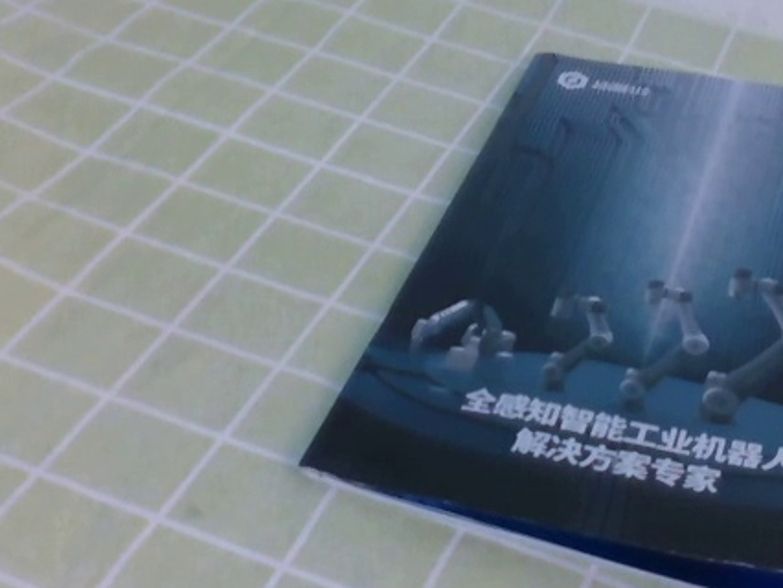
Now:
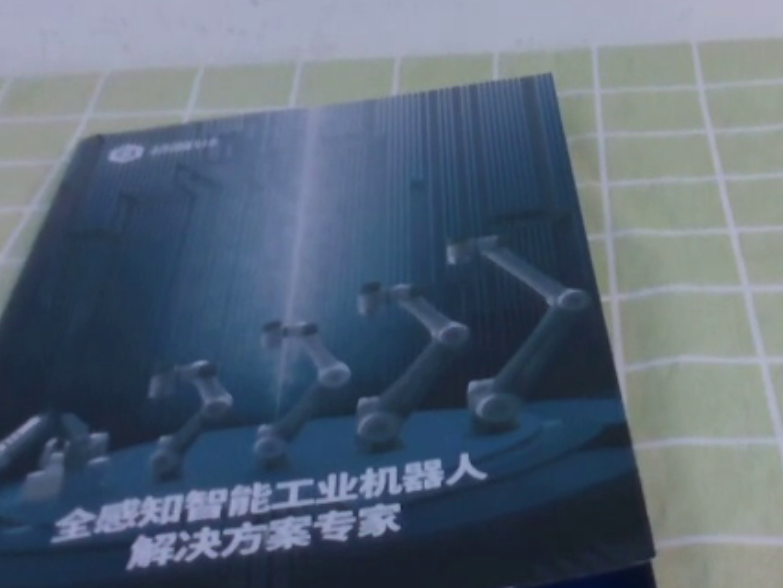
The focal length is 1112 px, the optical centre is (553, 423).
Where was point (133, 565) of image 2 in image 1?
[515, 448]
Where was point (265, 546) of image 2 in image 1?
[612, 469]
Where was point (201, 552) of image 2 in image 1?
[565, 456]
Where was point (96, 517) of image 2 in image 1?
[496, 400]
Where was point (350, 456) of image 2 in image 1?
[692, 418]
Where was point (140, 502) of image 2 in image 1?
[529, 400]
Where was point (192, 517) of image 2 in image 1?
[564, 426]
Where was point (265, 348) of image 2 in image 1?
[647, 302]
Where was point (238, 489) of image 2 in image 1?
[601, 415]
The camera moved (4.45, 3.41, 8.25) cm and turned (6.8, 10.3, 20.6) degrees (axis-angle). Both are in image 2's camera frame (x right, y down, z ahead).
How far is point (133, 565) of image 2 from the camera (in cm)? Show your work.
In image 1: (515, 448)
Lens distortion: small
Corrected for the turn = (515, 448) rotated by (-6.8, -10.3, -20.6) degrees = (350, 629)
Disparity in x = 350 - 133 = 217 px
Pixels from centre = 350 - 553 = -203 px
Depth = (focal length * move right - pixels from centre * move ahead) / disparity = (1112 * 4.45 - (-203) * 8.25) / 217 = (4948.4 - (-1674.75)) / 217 = 6623.15 / 217 = 30.5 cm
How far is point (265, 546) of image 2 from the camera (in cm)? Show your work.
In image 1: (612, 469)
Lens distortion: small
Corrected for the turn = (612, 469) rotated by (-6.8, -10.3, -20.6) degrees = (452, 612)
Disparity in x = 452 - 265 = 187 px
Pixels from centre = 452 - 553 = -101 px
Depth = (focal length * move right - pixels from centre * move ahead) / disparity = (1112 * 4.45 - (-101) * 8.25) / 187 = (4948.4 - (-833.25)) / 187 = 5781.65 / 187 = 30.9 cm
